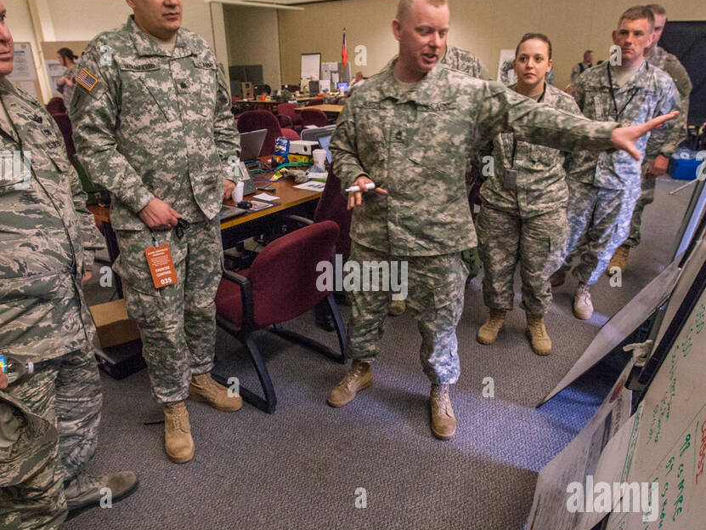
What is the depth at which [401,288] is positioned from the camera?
206 cm

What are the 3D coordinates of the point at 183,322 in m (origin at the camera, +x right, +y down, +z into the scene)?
(-0.71, 0.25, 2.04)

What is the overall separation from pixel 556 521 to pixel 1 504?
1.41 meters

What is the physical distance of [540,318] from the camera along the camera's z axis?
279 centimetres

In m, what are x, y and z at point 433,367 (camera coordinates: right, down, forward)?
(0.36, 0.45, 2.08)

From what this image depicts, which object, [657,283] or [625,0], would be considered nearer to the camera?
[657,283]

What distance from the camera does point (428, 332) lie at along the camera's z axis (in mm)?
2052

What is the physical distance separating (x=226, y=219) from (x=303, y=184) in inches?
35.0

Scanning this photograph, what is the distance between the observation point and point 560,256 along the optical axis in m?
2.66

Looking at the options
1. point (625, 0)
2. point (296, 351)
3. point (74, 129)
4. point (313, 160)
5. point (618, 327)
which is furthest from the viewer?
point (625, 0)

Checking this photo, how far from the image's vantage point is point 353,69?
1199 cm

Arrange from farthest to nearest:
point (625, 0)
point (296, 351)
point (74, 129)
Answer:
1. point (625, 0)
2. point (296, 351)
3. point (74, 129)

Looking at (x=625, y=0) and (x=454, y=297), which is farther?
(x=625, y=0)

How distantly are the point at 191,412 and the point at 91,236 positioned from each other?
1.01 metres

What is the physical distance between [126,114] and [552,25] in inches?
374

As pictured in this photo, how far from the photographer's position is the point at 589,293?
3.32 metres

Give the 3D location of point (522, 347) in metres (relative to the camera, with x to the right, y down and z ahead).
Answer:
(1.00, 0.49, 2.79)

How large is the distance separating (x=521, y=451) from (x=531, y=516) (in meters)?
0.61

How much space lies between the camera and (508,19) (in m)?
9.87

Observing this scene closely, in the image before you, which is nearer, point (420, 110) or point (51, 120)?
point (51, 120)

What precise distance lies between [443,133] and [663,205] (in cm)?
506

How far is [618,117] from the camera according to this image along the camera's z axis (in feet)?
9.39

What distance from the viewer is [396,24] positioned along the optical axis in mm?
1846
